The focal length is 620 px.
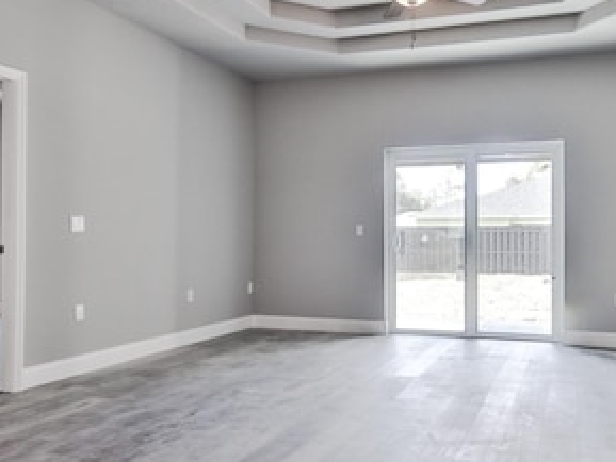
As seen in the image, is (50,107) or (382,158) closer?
(50,107)

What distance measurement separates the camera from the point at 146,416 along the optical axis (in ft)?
12.1

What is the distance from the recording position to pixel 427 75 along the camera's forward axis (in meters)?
6.54

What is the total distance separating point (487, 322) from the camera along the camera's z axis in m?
6.31

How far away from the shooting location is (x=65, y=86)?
191 inches

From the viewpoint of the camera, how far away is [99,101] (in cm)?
514

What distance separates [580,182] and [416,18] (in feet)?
7.39

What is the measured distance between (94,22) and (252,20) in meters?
1.31

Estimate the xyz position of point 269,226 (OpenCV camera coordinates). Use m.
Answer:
(-0.41, -0.05, 7.28)

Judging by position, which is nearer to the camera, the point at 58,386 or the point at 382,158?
the point at 58,386

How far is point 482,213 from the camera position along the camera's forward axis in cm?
634

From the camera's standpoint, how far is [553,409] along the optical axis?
3638mm

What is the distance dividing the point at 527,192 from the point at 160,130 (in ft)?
11.8

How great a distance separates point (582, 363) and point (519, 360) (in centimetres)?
52

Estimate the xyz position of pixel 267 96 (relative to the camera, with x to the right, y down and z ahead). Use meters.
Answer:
(-0.43, -1.54, 7.29)

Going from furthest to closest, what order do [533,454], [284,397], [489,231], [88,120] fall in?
[489,231], [88,120], [284,397], [533,454]

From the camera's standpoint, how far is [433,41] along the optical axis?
574 cm

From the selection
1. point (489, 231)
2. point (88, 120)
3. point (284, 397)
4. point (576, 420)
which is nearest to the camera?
point (576, 420)

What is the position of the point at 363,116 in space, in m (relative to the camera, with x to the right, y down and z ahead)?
(0.64, -1.26, 6.84)

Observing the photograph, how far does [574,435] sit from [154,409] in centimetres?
240

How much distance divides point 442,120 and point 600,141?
5.22 ft

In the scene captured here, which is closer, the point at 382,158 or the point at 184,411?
the point at 184,411

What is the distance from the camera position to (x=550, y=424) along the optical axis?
3341mm
